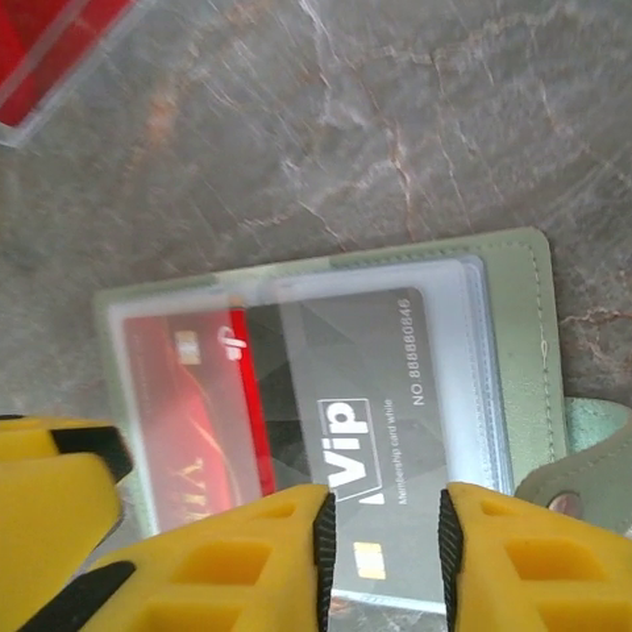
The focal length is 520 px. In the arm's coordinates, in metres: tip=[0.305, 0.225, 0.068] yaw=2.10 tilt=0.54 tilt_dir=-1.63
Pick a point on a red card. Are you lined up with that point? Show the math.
Red card: at (203, 396)
Going straight down, the gripper lands at: (463, 425)
Error right in the picture ~ -0.086 m
Error up in the picture ~ -0.004 m
Picture right, in the arm's axes = (cos(yaw), sin(yaw)) = (cos(2.10), sin(2.10)) = (-0.505, 0.863)
Picture up, in the arm's axes = (-sin(yaw), cos(yaw)) = (-0.863, -0.505)
Move = error right * picture right + error up * picture up = -0.086 * (-0.505, 0.863) + (-0.004) * (-0.863, -0.505) = (0.047, -0.072) m
Target = tip + move = (0.305, 0.225) + (0.047, -0.072) = (0.352, 0.153) m
Distance to move = sqrt(0.047**2 + (-0.072)**2) = 0.086 m
Lined up (within 0.02 m)? 0.086 >= 0.02, so no
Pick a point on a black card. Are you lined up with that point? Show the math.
Black card: at (356, 382)
Going straight down, the gripper lands at: (463, 425)
Error right in the picture ~ -0.031 m
Error up in the picture ~ 0.008 m
Picture right, in the arm's axes = (cos(yaw), sin(yaw)) = (cos(2.10), sin(2.10)) = (-0.505, 0.863)
Picture up, in the arm's axes = (-sin(yaw), cos(yaw)) = (-0.863, -0.505)
Move = error right * picture right + error up * picture up = -0.031 * (-0.505, 0.863) + 0.008 * (-0.863, -0.505) = (0.009, -0.031) m
Target = tip + move = (0.305, 0.225) + (0.009, -0.031) = (0.314, 0.194) m
Distance to move = sqrt(0.009**2 + (-0.031)**2) = 0.032 m
Lined up (within 0.02 m)? 0.032 >= 0.02, so no
